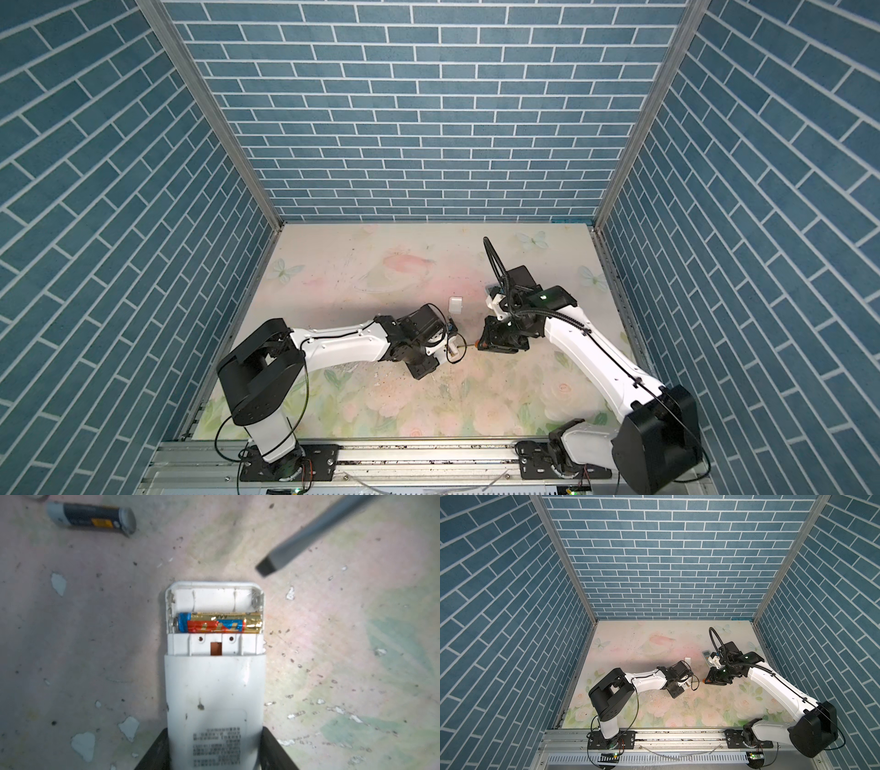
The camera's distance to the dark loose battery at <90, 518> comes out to 3 inches.
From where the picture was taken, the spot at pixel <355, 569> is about 3 inches away.
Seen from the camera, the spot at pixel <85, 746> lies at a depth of 4 inches.
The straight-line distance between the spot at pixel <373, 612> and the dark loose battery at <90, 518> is 6 inches.
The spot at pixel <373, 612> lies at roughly 4 inches from the camera.
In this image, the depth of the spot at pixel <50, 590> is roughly 4 inches.
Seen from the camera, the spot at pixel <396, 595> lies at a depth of 3 inches.
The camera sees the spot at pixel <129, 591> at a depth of 4 inches.
